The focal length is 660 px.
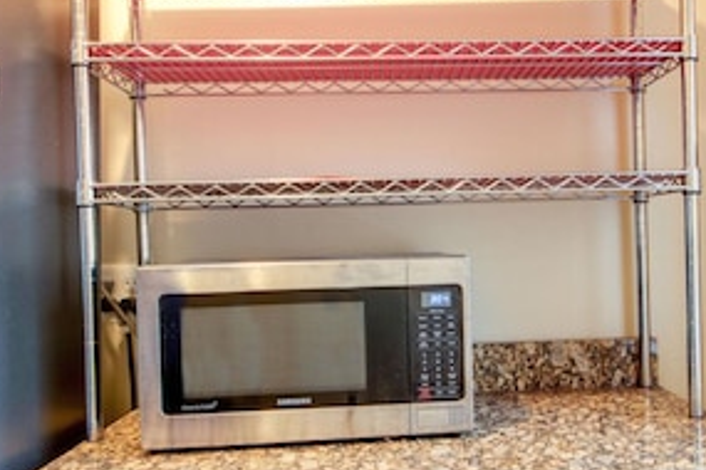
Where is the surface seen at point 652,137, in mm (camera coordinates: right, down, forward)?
(687, -221, 1417)

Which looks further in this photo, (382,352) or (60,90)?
(60,90)

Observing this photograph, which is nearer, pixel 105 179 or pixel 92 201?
pixel 92 201

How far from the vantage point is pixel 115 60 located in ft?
3.91

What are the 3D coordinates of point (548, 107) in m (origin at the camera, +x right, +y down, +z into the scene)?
(0.45, -0.28, 1.44)

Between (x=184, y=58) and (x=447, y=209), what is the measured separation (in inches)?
24.1

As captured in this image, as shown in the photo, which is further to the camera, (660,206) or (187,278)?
(660,206)

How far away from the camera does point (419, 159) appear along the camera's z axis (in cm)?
146

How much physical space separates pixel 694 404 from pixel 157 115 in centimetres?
125

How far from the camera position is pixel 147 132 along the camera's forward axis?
1501mm

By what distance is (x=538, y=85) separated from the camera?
1.43 metres

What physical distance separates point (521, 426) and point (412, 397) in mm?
219

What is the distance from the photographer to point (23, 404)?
1.14 metres

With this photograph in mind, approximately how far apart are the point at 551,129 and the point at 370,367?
2.32 ft

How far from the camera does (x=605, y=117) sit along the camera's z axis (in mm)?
1425

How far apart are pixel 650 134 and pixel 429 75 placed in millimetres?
525

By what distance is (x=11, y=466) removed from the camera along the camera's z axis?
1094mm

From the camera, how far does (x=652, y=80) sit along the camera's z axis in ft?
4.39

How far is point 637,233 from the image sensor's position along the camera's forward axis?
1.37 m

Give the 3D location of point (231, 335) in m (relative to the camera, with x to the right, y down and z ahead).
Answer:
(-0.19, 0.17, 1.10)

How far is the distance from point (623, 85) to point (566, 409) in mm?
725
